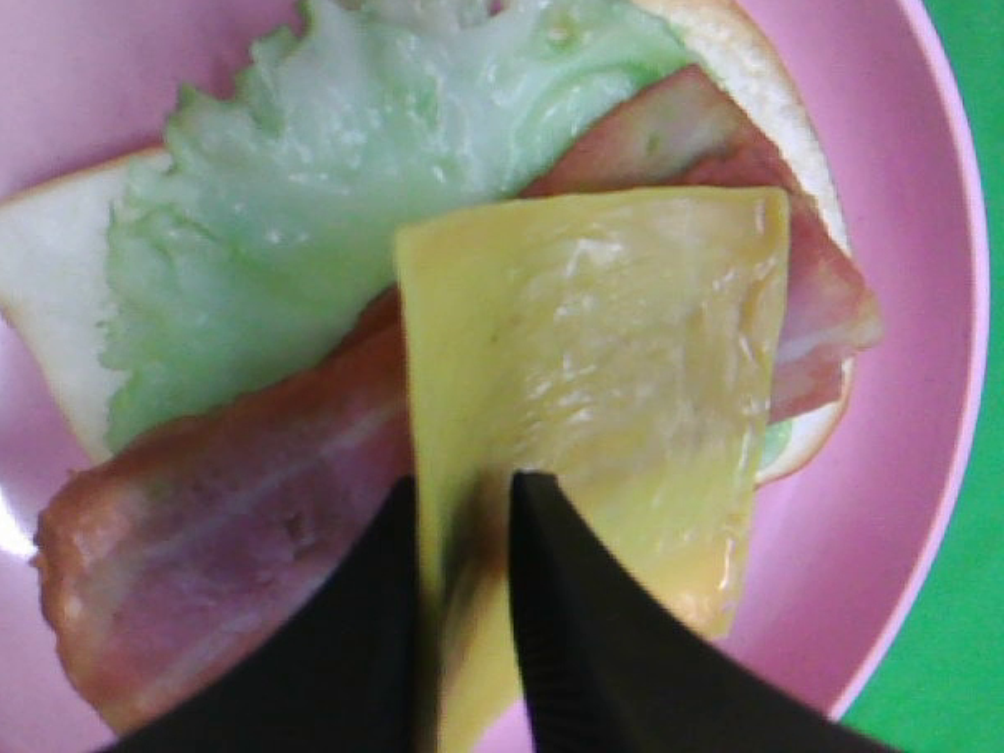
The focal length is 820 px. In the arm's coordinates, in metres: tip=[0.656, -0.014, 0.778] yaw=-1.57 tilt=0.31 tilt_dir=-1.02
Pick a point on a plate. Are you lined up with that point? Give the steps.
Plate: pixel (67, 52)
Where the gripper would land: (470, 533)
Gap right in the picture ≈ -0.055 m
Gap up in the picture ≈ 0.069 m
Picture right, in the arm's axes = (cos(yaw), sin(yaw)) = (cos(-1.57), sin(-1.57)) = (0.001, -1.000)
Picture up, in the arm's axes = (-sin(yaw), cos(yaw)) = (1.000, 0.001)
Move = gap right * picture right + gap up * picture up = -0.055 * (0.001, -1.000) + 0.069 * (1.000, 0.001) = (0.069, 0.055) m
New position = tip + move = (0.656, -0.014) + (0.069, 0.055) = (0.725, 0.041) m
Length of the move = sqrt(0.069^2 + 0.055^2) = 0.088 m
Lined up (within 0.02 m)? 0.088 >= 0.02, so no
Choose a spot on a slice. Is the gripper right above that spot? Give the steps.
Slice: pixel (593, 334)
Where the gripper would land: (470, 533)
Gap right in the picture ≈ 0.019 m
Gap up in the picture ≈ 0.029 m
Picture right, in the arm's axes = (cos(yaw), sin(yaw)) = (cos(-1.57), sin(-1.57)) = (0.001, -1.000)
Picture up, in the arm's axes = (-sin(yaw), cos(yaw)) = (1.000, 0.001)
Move = gap right * picture right + gap up * picture up = 0.019 * (0.001, -1.000) + 0.029 * (1.000, 0.001) = (0.029, -0.019) m
New position = tip + move = (0.656, -0.014) + (0.029, -0.019) = (0.685, -0.033) m
Length of the move = sqrt(0.029^2 + (-0.019)^2) = 0.035 m
Lined up (within 0.02 m)? 0.035 >= 0.02, so no
